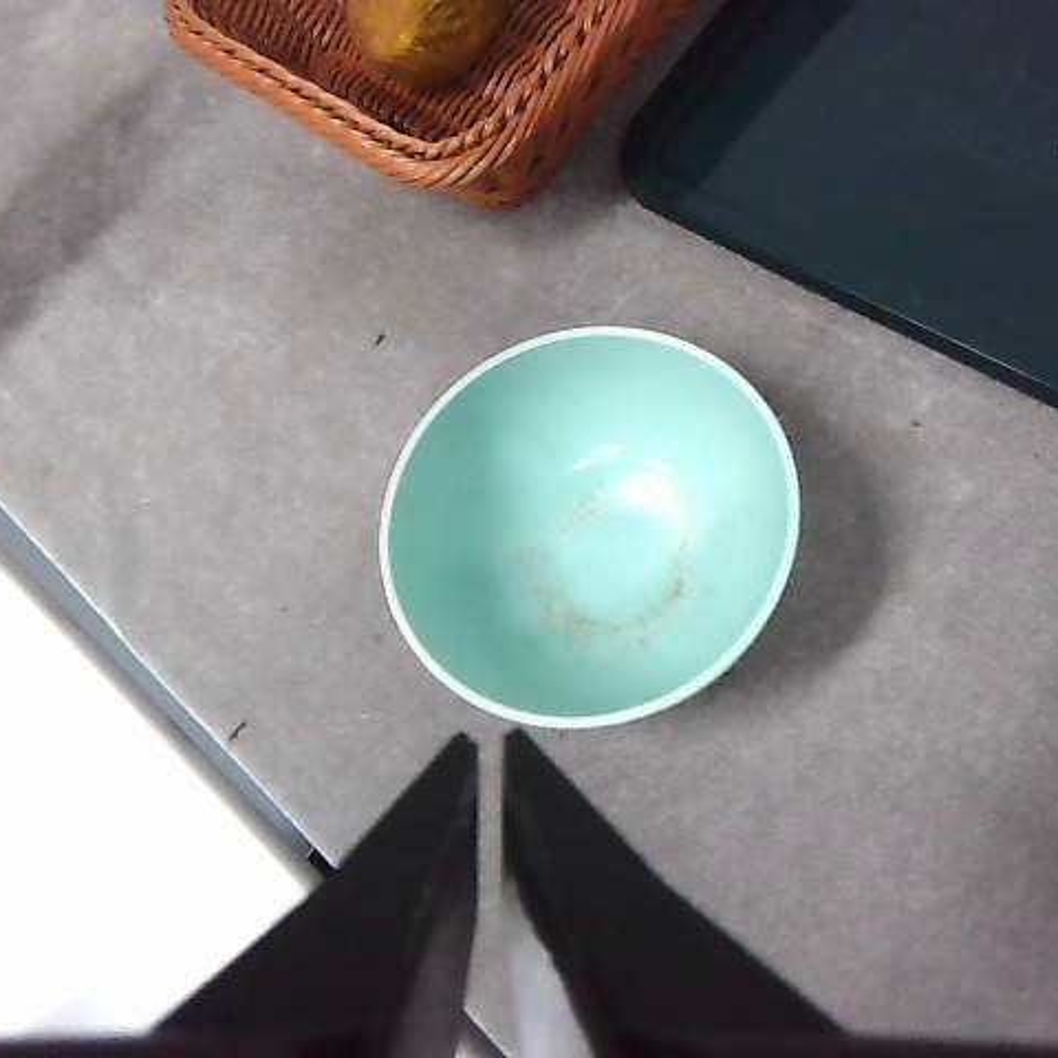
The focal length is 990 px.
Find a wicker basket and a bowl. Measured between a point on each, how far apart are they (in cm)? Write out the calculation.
Wicker basket: at (483, 137), depth ≈ 32.5 cm
Bowl: at (591, 519), depth ≈ 33.2 cm
Gap in the image plane ≈ 13.0 cm
Depth gap = 33.2 − 32.5 = 0.7 cm
Straight-line distance = √(gap in the image plane² + depth gap²) = √(13.0² + 0.7²) = 13.0 cm
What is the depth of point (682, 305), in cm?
35.2
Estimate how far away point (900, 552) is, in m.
0.300
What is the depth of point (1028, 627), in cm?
28.2
